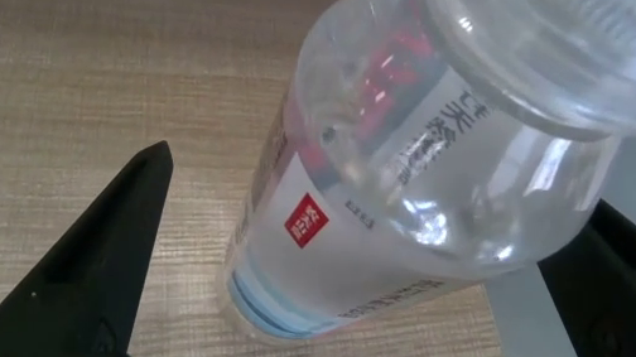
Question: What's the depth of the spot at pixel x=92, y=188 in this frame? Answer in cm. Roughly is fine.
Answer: 20

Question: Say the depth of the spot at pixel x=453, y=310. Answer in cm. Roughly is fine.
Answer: 23

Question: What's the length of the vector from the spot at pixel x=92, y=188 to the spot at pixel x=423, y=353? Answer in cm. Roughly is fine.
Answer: 19

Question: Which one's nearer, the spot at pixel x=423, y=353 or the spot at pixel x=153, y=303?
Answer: spot at pixel x=153, y=303

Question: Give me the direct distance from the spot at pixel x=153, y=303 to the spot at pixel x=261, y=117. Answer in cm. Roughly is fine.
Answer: 12

